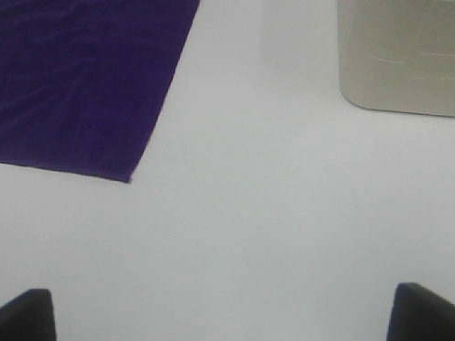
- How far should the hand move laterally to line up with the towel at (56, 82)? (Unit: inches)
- Left 6.5 inches
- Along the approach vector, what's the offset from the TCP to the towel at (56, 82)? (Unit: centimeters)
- 39.5 centimeters
